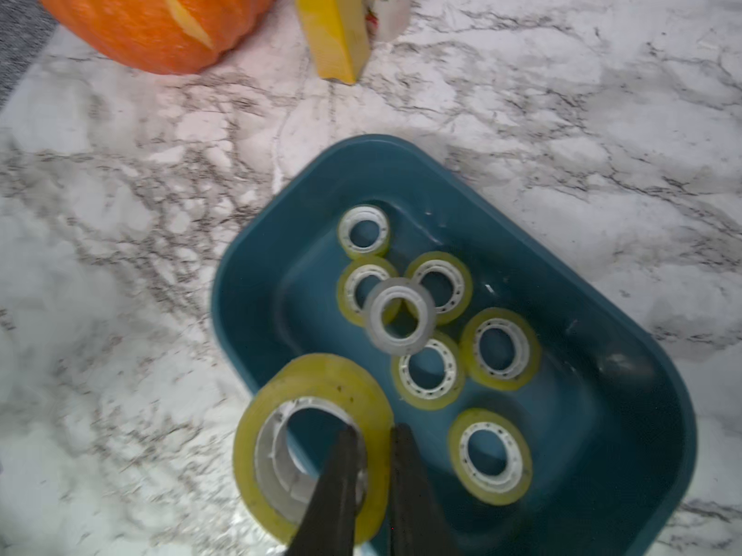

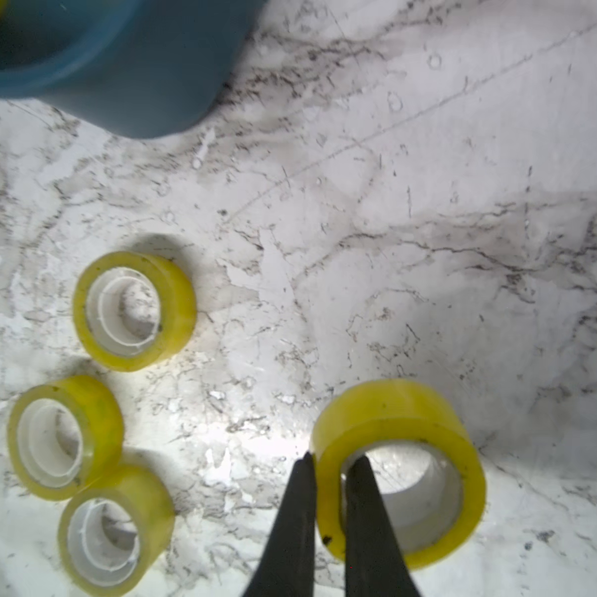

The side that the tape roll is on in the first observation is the right.
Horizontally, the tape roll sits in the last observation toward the left.
